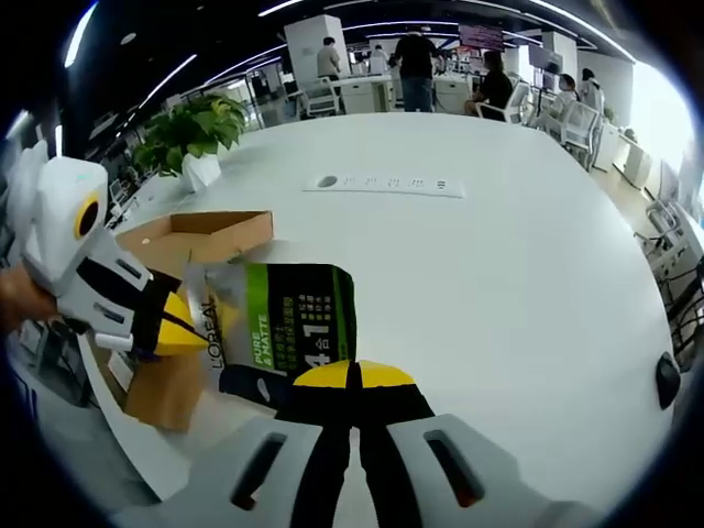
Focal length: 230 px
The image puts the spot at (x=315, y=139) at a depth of 65.3 cm.
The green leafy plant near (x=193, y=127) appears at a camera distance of 42.9 cm.
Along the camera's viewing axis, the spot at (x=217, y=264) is 15.5 cm out.
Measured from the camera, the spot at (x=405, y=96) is 207.8 cm away.
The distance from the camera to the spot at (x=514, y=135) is 52.9 cm.
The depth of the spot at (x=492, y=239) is 26.6 cm.
